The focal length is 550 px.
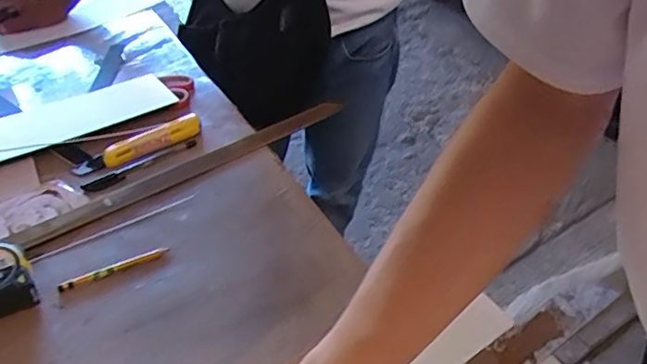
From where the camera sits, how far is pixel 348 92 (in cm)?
94.3

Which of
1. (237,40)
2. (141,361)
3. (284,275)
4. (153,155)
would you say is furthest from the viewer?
(237,40)

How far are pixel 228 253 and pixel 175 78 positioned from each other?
1.115 ft

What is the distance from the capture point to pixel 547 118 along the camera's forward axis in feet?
1.090

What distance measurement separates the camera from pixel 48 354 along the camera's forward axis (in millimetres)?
488

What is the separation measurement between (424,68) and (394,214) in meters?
0.859

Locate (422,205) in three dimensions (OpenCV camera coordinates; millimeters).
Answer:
(63, 15, 351)

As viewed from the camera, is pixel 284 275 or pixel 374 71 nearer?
pixel 284 275

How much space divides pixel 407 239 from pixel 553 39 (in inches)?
5.58

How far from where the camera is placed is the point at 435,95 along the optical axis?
2194 millimetres

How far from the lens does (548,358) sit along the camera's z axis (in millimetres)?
479

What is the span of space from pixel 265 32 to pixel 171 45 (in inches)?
7.42

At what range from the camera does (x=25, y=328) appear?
50.5 cm

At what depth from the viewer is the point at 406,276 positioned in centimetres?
33.4

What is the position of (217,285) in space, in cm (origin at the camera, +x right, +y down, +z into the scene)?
(-10.6, 10.3, 55.0)

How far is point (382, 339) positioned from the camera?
1.051 ft

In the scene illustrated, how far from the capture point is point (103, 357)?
486 millimetres

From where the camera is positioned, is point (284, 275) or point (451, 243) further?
point (284, 275)

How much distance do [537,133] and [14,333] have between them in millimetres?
473

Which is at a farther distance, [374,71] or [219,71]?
[374,71]

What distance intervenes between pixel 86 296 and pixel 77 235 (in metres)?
0.083

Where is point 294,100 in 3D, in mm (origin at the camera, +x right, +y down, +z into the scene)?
(-45, -125, 854)

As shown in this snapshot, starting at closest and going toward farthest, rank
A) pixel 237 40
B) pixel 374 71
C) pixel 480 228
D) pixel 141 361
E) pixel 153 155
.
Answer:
pixel 480 228, pixel 141 361, pixel 153 155, pixel 237 40, pixel 374 71
